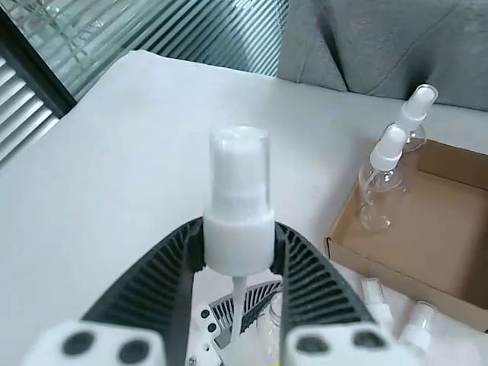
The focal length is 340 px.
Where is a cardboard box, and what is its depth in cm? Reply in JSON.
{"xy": [431, 257], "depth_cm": 35.6}
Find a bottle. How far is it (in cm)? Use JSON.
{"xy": [380, 174], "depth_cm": 31.5}
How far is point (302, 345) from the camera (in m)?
0.074
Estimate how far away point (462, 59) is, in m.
0.381
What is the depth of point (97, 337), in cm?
7.4
